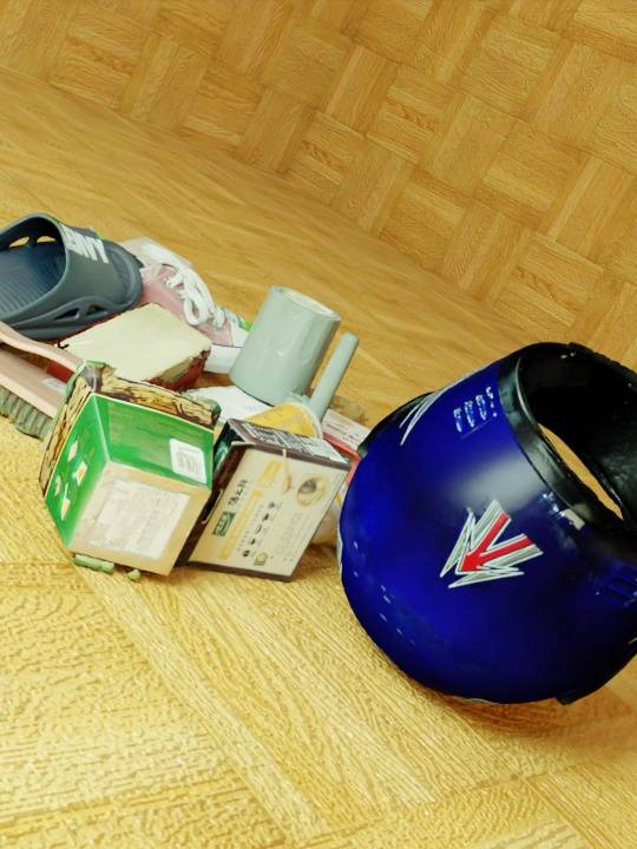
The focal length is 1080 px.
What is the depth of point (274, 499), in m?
0.805
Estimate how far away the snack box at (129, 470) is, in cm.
77.6
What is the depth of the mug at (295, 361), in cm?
109.1
